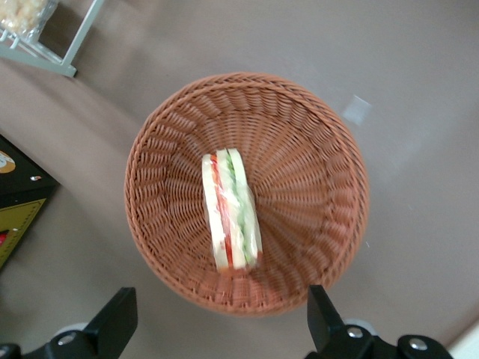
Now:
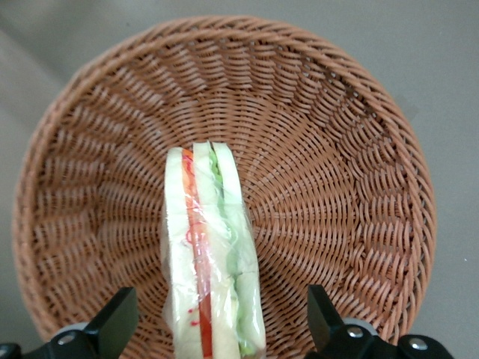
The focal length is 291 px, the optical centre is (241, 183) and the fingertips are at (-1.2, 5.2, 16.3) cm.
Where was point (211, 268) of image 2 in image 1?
[230, 222]
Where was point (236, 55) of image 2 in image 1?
[235, 94]
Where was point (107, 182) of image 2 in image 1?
[169, 178]
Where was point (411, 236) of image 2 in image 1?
[354, 197]
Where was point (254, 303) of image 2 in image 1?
[252, 237]
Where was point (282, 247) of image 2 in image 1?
[279, 208]
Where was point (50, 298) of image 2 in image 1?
[150, 246]
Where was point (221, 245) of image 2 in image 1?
[234, 210]
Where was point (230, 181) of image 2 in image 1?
[239, 173]
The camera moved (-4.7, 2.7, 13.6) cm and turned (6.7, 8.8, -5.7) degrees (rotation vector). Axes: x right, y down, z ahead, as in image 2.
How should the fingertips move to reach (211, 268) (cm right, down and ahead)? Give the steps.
Same point in image 1: (230, 222)
Lens distortion: small
Without the rotation = (230, 222) rotated by (-6.7, -8.8, 5.7) degrees = (178, 255)
Shift in x = 178 - 211 = -33 px
Pixels from centre = 178 - 241 = -63 px
Depth = (focal length * move right - pixels from centre * move ahead) / shift = (291 * (-4.7) - (-63) * 13.6) / (-33) = (-1367.7 - (-856.8)) / (-33) = -510.9 / (-33) = 15.5 cm
Right of the camera = (x - centre x) * depth / focal length = (211 - 241) * 15.5 / 291 = -1.6 cm
Down from the camera = (y - centre y) * depth / focal length = (268 - 183) * 15.5 / 291 = 4.5 cm
From the fingertips = (right, down, depth) - fingertips = (-1.6, 4.5, 15.5) - (-1.2, 5.2, 16.3) = (-0.4, -0.7, -0.8) cm
Would closing now pinch that exact spot? yes
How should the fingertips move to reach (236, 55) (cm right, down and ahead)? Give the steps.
Same point in image 1: (235, 94)
Lens distortion: small
Without the rotation = (235, 94) rotated by (-6.7, -8.8, 5.7) degrees = (198, 127)
Shift in y = 127 - 55 = 72 px
Pixels from centre = 127 - 183 = -56 px
Depth = (focal length * move down - pixels from centre * move ahead) / shift = (291 * 2.7 - (-56) * 13.6) / 72 = (785.7 - (-761.6)) / 72 = 1547.3 / 72 = 21.5 cm
Right of the camera = (x - centre x) * depth / focal length = (236 - 241) * 21.5 / 291 = -0.4 cm
Down from the camera = (y - centre y) * depth / focal length = (55 - 183) * 21.5 / 291 = -9.5 cm
From the fingertips = (right, down, depth) - fingertips = (-0.4, -9.5, 21.5) - (-1.2, 5.2, 16.3) = (0.8, -14.7, 5.2) cm
Would closing now pinch that exact spot? no
